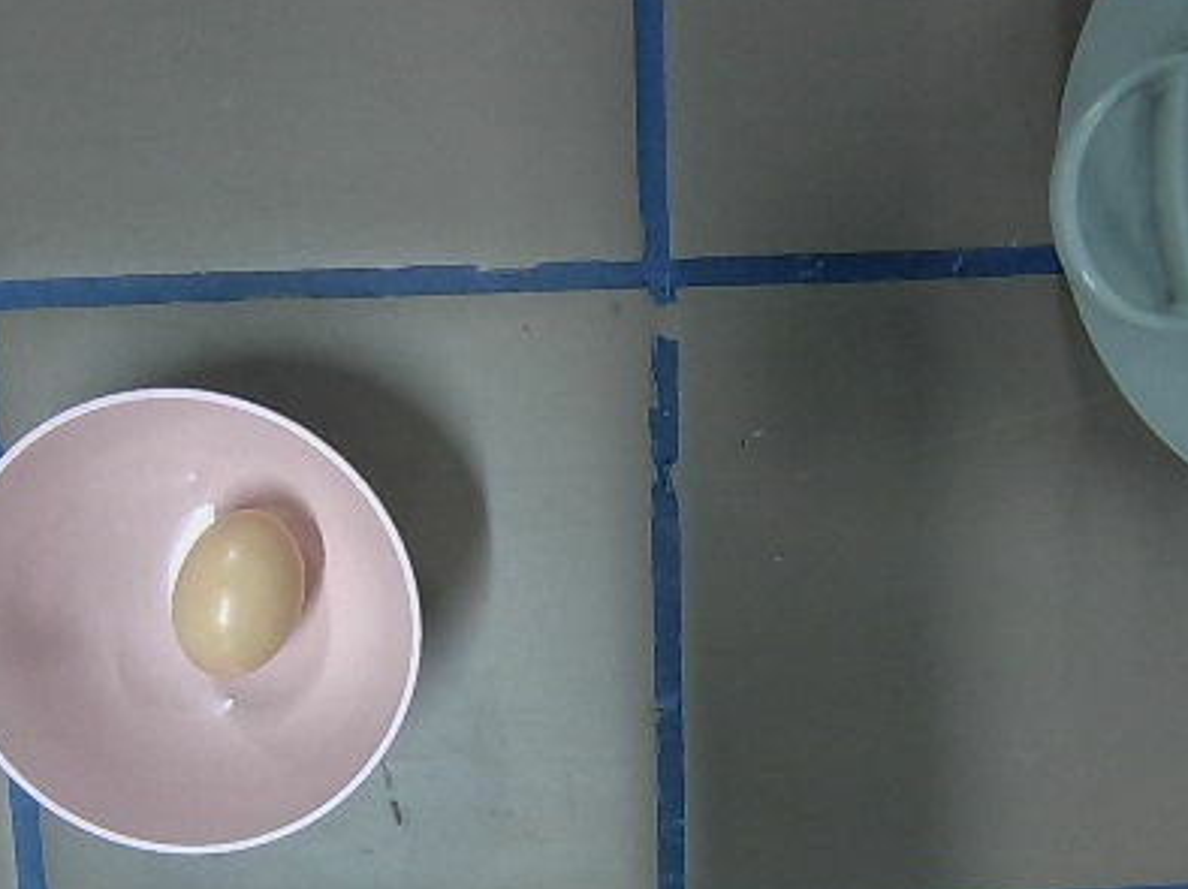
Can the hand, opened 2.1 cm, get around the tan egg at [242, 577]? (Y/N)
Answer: N.
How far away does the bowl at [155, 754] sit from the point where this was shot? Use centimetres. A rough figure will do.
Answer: Roughly 46 cm.
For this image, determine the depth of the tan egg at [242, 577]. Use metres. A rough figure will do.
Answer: Roughly 0.44 m.
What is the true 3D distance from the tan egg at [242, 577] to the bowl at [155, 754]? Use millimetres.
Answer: Roughly 70 mm.
